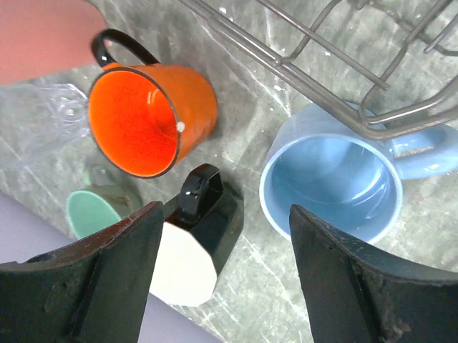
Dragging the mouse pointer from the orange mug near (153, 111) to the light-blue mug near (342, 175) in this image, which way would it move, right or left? right
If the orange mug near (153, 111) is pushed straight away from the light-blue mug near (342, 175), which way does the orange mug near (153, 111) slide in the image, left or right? left
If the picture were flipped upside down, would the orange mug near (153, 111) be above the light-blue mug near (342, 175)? no
